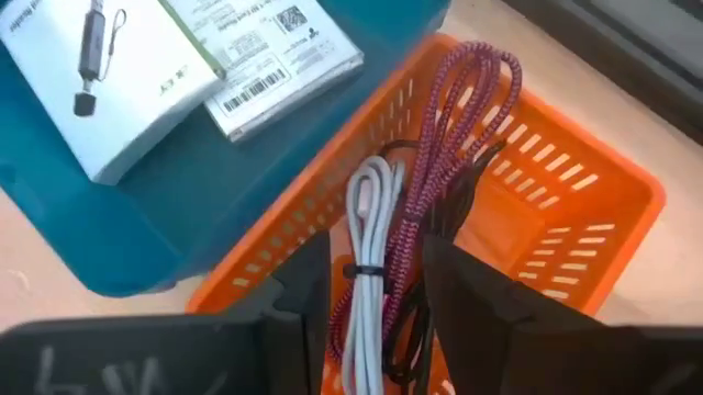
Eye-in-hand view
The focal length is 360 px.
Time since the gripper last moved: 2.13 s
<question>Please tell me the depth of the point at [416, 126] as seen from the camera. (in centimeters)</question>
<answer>18.6</answer>
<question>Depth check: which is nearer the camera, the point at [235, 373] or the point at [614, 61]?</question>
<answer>point at [235, 373]</answer>
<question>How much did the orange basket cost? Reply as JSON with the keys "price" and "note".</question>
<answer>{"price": null, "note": "The photo doesn't show what the orange basket cost."}</answer>
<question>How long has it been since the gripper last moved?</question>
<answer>It has been 2.13 s since the gripper last moved.</answer>
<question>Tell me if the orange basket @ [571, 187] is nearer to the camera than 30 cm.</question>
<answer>Yes.</answer>
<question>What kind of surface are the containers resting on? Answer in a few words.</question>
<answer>A pale, beige surface</answer>
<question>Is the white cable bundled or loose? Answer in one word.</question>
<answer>Bundled</answer>
